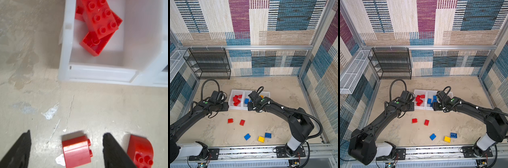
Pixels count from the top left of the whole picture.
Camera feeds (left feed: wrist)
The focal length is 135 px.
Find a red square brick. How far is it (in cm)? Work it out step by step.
Position in the image: (76, 152)
Endpoints: (63, 153), (89, 147)
Apparent span = √((89 − 63)² + (153 − 147)²) = 27 px
Real span ≈ 3.9 cm
Distance from the camera = focal length × real span / apparent span = 135 × 3.9 / 27 = 19.5 cm
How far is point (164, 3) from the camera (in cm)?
15.5
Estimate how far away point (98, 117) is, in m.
0.220
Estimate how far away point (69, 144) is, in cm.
19.8
